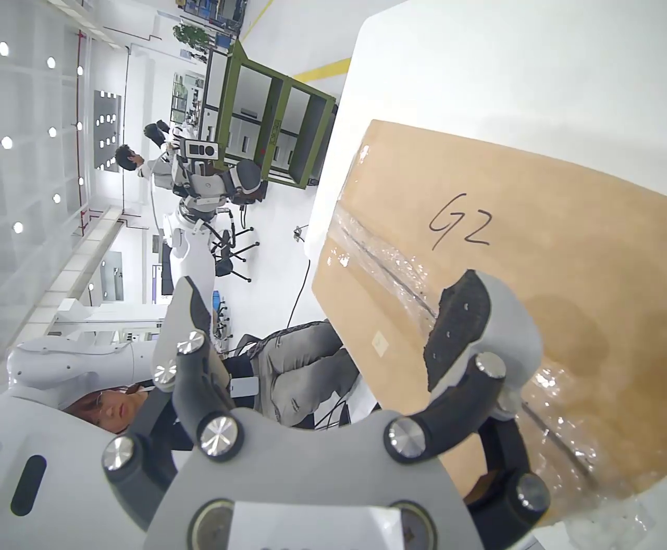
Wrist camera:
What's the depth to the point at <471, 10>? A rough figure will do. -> roughly 319 mm
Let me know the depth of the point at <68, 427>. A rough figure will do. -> roughly 321 mm
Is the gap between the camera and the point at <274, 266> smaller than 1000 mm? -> no
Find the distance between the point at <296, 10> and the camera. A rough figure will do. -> roughly 2586 mm
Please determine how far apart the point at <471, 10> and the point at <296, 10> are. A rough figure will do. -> roughly 3426 mm
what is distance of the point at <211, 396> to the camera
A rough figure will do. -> roughly 66 mm
